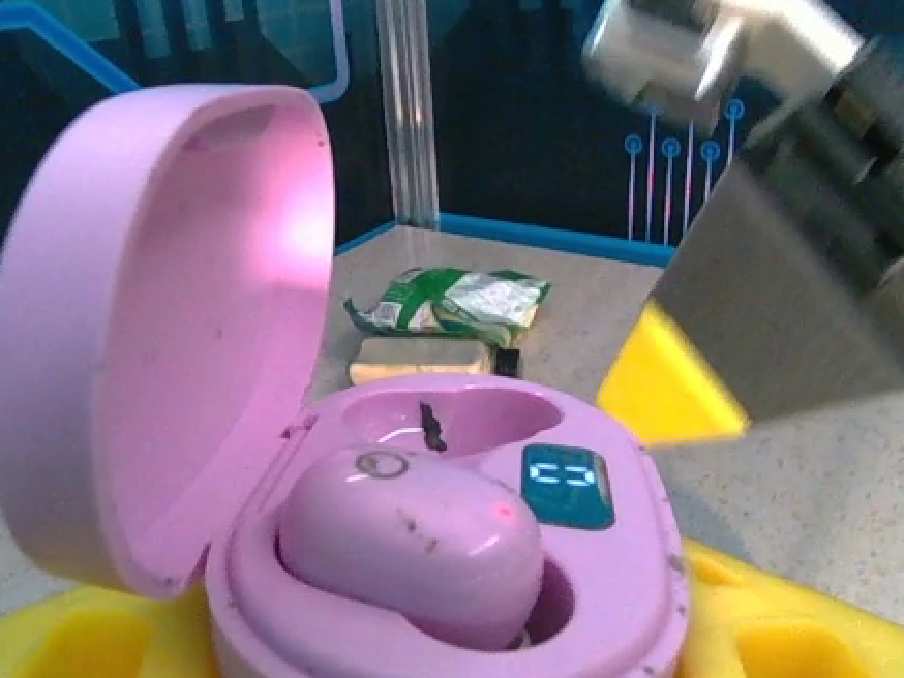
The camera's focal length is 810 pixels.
How wide is the seated earbud, for grasping purposes, in centimeters?
I'd estimate 1.2 cm.
The seated earbud, length end to end, in centimeters?
Around 2.1 cm long.
What's the camera depth reading for the seated earbud, in centimeters?
It's about 5.9 cm away.
What depth would a depth sensor at the camera report for the lilac charging case, in centimeters?
Close to 7.1 cm.
